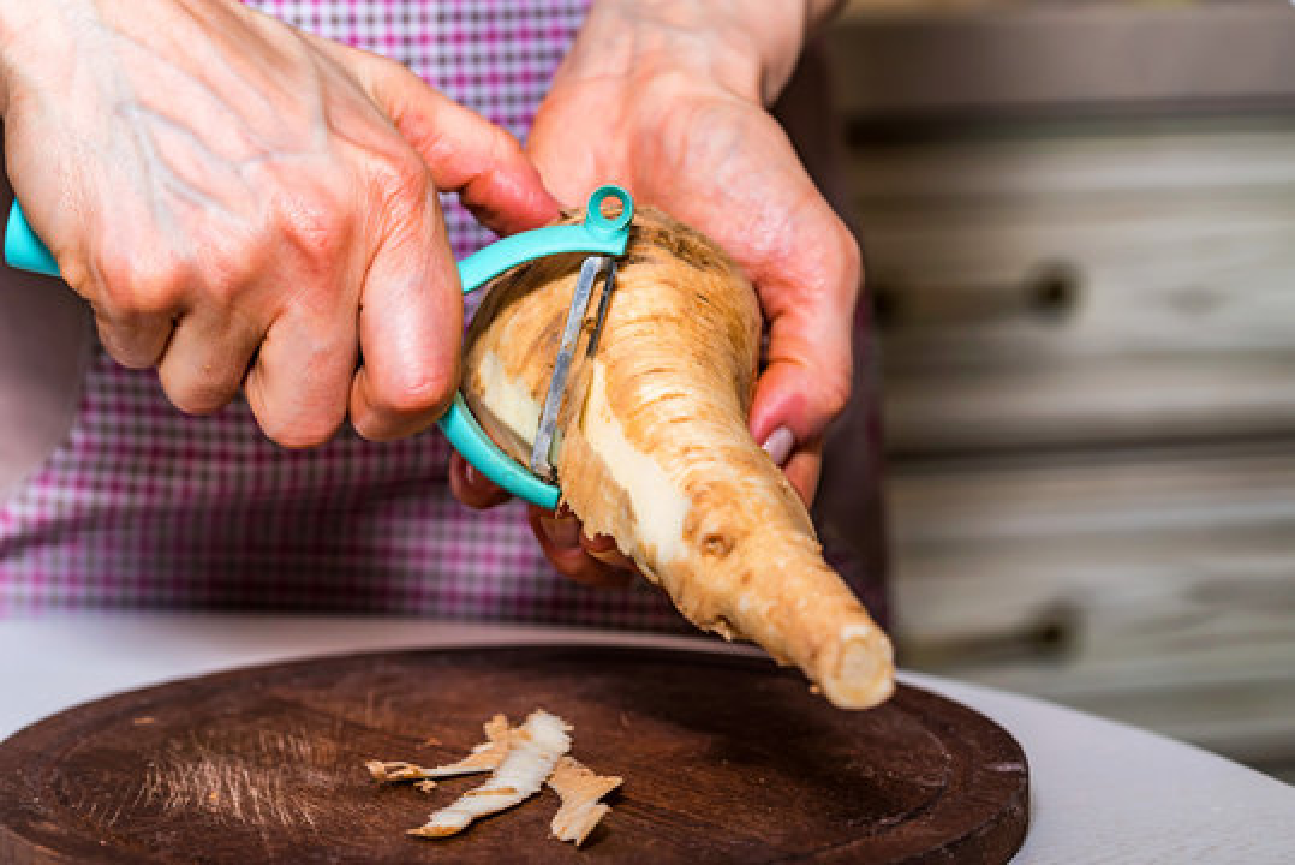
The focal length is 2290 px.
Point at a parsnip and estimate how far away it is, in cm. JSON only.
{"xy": [676, 450], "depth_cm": 46.1}
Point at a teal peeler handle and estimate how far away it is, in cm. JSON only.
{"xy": [493, 267], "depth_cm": 49.1}
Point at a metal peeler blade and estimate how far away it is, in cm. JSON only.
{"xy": [568, 354], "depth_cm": 49.4}
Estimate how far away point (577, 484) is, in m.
0.485
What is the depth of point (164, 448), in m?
0.680
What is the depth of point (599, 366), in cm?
49.2
